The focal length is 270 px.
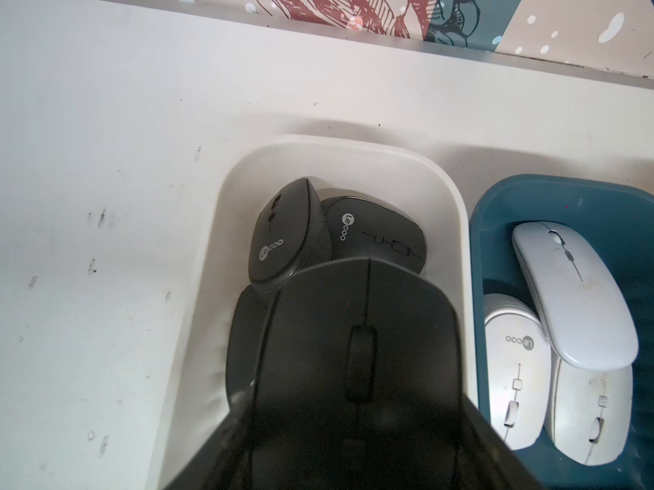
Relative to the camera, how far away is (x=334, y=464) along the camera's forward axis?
6.6cm

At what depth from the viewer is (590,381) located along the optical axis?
178mm

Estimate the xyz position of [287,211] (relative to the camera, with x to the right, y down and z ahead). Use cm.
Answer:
(-2.6, -2.2, 19.1)

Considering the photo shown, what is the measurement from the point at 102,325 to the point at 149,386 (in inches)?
2.20

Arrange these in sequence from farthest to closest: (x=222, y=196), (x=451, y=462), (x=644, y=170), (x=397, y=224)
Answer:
(x=644, y=170) → (x=397, y=224) → (x=222, y=196) → (x=451, y=462)

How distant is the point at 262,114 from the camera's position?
26.8 cm

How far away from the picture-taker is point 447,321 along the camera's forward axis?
0.072 m

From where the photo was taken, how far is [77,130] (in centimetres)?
26.2

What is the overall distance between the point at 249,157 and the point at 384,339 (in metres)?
0.154

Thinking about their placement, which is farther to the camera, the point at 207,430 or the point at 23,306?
the point at 23,306

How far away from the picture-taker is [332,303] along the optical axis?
7.3 centimetres

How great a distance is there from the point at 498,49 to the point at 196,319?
416 millimetres

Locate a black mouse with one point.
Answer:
(359,365)

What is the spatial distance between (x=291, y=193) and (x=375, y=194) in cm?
6.7

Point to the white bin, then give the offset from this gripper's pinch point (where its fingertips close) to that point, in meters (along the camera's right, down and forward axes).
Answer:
[447,200], offset (0.074, -0.077, 0.084)

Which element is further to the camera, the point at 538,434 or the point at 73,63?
the point at 73,63

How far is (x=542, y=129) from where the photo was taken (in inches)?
10.52

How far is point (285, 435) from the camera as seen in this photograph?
0.229 ft

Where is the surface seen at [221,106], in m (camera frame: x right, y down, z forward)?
(-0.099, -0.124, 0.270)
